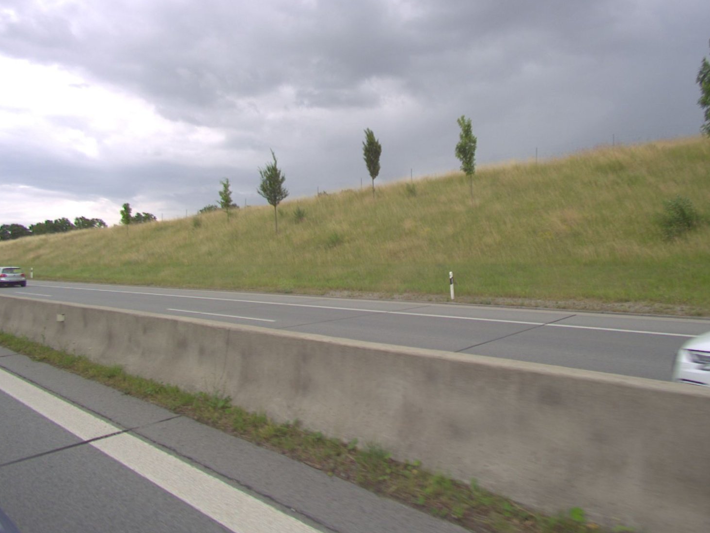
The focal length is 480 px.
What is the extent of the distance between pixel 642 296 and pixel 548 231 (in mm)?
7804

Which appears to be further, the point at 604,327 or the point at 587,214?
the point at 587,214

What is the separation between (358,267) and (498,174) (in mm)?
14331

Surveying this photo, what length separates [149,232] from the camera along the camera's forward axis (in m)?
58.4

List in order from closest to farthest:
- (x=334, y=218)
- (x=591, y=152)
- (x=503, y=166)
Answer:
(x=591, y=152), (x=503, y=166), (x=334, y=218)

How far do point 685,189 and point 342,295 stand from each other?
17.3 meters

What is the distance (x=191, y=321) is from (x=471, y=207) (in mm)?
20791

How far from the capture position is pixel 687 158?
86.9ft

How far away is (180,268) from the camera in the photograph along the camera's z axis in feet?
128

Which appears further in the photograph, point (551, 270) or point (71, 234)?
point (71, 234)

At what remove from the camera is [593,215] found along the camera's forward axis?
23.1 meters

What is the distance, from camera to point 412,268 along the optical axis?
24235 millimetres

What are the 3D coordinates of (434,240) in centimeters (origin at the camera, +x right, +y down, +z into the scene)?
(442, -143, 2689)

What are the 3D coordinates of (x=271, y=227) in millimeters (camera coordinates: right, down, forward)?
(-7347, -3325, 42645)

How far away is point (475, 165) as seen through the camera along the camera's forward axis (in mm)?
30758

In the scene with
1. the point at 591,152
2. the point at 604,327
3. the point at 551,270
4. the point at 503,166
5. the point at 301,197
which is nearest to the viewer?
the point at 604,327

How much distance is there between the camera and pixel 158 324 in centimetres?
1379

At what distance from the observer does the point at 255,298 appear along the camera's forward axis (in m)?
23.8

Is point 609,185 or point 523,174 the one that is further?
point 523,174

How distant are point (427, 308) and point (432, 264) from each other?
6839mm

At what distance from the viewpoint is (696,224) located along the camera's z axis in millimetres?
19197

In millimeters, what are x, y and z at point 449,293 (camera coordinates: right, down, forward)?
(3951, 1094, 20245)

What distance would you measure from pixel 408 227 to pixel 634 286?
1524 cm
